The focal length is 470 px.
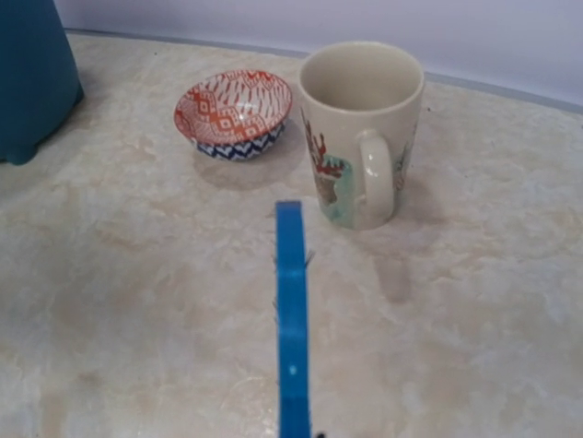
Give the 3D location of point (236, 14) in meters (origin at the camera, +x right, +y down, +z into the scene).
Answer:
(-0.076, -0.284, 0.619)

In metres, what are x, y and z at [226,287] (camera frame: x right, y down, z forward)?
(-0.054, 0.057, 0.387)

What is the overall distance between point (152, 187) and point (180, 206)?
0.144 feet

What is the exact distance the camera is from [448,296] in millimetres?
361

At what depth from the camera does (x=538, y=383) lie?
12.13 inches

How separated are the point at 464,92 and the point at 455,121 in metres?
0.054

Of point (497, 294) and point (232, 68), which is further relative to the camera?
point (232, 68)

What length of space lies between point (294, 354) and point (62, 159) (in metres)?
0.491

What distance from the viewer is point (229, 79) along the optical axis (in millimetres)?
489

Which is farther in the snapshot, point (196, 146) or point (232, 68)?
point (232, 68)

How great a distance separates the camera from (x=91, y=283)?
40.1cm

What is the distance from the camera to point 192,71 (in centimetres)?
59.8

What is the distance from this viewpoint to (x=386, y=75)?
355mm

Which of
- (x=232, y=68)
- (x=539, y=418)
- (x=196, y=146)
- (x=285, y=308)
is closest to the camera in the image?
(x=285, y=308)

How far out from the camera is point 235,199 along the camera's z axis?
1.465 feet

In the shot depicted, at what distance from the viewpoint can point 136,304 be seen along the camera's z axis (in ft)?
1.257

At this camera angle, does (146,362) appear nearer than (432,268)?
Yes

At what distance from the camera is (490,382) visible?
0.314 metres

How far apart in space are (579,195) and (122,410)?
0.444m

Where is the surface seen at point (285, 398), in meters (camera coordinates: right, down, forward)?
(-0.002, 0.046, 0.115)

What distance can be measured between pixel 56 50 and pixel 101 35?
0.847 ft

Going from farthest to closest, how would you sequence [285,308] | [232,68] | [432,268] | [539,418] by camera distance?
1. [232,68]
2. [432,268]
3. [539,418]
4. [285,308]

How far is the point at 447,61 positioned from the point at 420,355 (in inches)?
14.90
